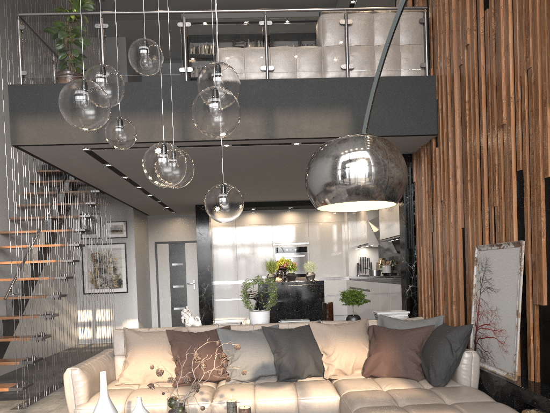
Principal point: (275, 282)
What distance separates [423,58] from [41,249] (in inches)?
211

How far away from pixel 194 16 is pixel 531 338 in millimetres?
7698

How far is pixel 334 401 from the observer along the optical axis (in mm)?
3555

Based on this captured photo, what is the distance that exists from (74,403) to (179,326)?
701 centimetres

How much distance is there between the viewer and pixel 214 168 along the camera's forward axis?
6013 mm

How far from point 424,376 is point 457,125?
2.35m

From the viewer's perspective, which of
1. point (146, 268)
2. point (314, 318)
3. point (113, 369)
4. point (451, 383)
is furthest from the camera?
point (146, 268)

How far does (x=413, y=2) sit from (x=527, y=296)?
3976 millimetres

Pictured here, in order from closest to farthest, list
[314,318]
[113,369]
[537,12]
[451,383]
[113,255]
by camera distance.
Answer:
[537,12], [451,383], [113,369], [314,318], [113,255]

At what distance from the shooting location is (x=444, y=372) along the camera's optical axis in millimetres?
3584

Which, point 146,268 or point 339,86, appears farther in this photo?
point 146,268

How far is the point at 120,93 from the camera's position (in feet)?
8.30

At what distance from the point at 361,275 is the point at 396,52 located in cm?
491

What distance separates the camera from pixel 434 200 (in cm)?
497

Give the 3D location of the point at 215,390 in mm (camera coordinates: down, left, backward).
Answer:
(893, 493, -3908)

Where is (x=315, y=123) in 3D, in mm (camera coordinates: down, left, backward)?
(-1620, -408, -4791)

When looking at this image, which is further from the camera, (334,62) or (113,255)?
(113,255)

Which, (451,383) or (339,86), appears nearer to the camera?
(451,383)

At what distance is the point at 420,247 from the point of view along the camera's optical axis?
17.8 ft

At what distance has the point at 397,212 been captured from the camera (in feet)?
21.5

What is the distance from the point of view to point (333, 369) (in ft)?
13.0

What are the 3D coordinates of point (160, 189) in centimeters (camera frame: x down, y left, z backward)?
(-147, 178, -734)

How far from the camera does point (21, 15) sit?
474 centimetres
